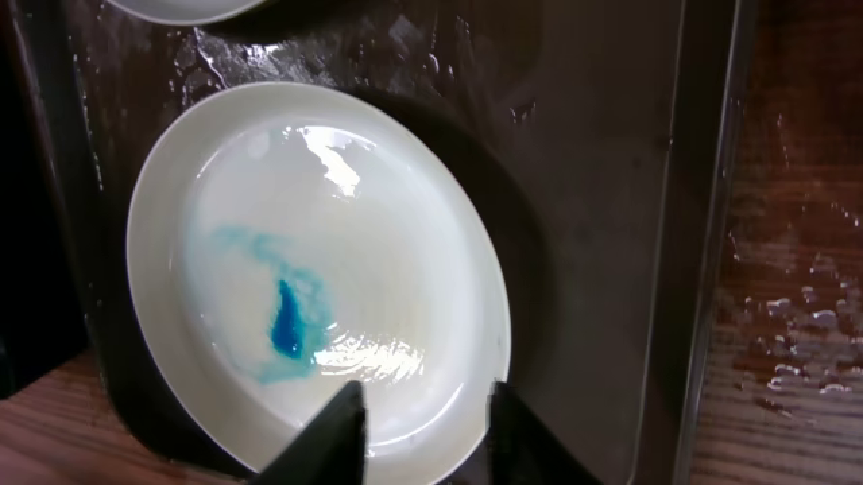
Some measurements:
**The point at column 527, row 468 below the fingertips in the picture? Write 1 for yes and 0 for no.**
1.

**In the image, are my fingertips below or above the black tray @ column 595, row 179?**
Below.

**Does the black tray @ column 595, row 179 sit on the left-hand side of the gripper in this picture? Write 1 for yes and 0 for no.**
0

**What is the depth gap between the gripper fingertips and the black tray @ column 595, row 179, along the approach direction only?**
Roughly 7.7cm.

